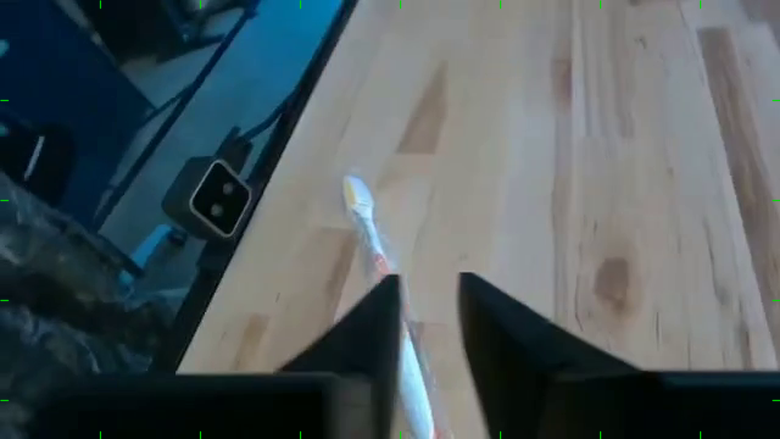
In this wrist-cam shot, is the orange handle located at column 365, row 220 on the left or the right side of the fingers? left
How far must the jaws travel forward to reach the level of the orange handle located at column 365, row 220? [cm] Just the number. 16.1
